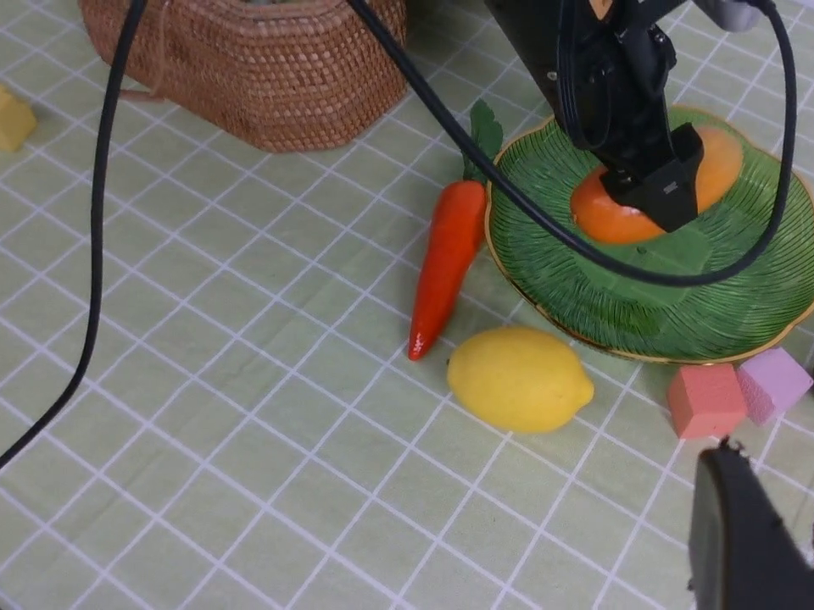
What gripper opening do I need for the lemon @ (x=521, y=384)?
around 0.076 metres
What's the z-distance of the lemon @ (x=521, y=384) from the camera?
around 0.451 metres
